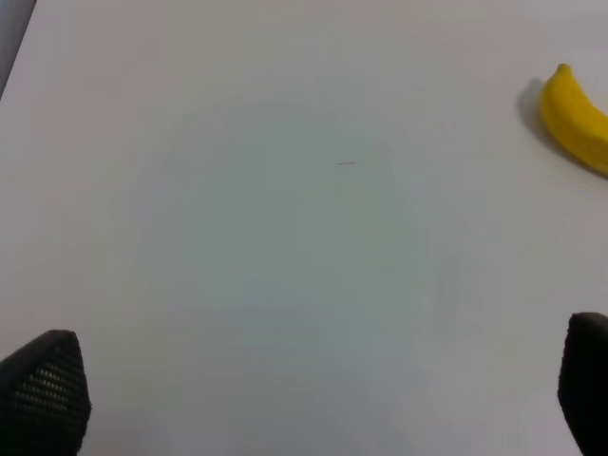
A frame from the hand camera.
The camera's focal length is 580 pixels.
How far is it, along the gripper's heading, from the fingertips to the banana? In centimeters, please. 33.0
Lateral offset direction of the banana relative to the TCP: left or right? right
